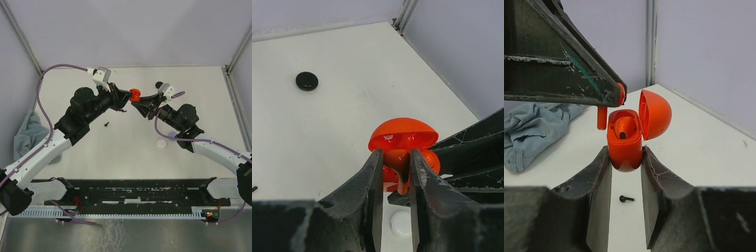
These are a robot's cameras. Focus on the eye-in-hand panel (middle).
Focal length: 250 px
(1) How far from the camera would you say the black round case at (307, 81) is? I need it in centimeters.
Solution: Around 56 cm.
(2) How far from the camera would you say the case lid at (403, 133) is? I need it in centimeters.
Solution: Around 16 cm.
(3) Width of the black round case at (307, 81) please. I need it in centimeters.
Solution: Around 5 cm.
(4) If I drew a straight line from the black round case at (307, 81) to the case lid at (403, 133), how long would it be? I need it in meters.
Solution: Around 0.47 m.
